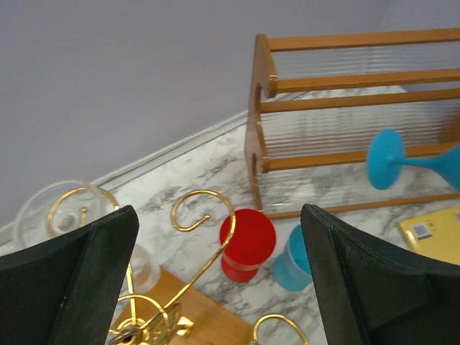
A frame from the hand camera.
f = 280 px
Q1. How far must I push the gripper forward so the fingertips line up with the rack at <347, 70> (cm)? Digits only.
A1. 30.3

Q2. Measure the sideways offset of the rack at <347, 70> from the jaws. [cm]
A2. right 18.0

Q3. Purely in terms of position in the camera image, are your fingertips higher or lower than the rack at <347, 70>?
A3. lower

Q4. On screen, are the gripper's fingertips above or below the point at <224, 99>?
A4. below

